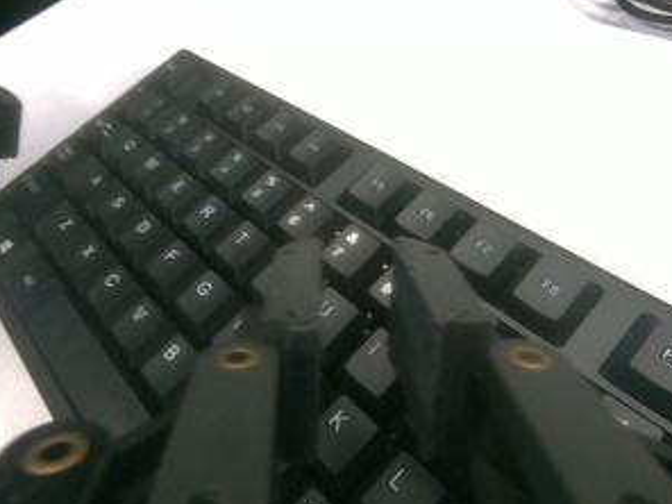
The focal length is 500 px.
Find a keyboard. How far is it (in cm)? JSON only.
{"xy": [121, 246], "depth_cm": 16.7}
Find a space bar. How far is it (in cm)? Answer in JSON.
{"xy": [98, 391], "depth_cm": 13.8}
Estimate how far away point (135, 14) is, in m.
0.30
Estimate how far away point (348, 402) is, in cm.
11.7
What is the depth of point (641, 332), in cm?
11.1
